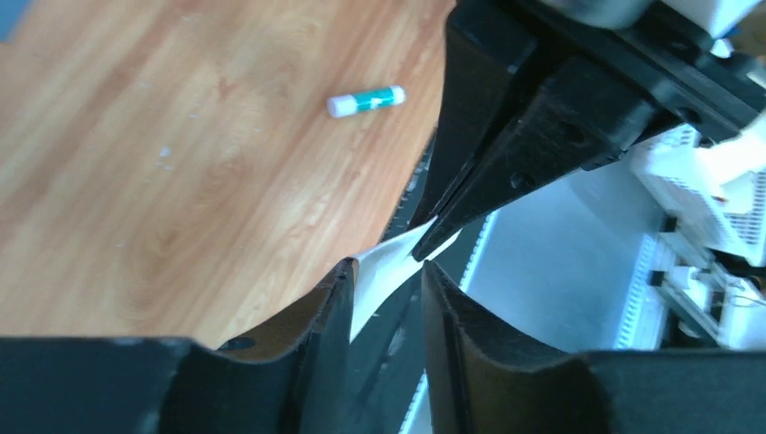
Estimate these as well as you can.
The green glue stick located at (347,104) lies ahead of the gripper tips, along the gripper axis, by 24.9 cm.
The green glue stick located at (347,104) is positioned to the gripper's left.
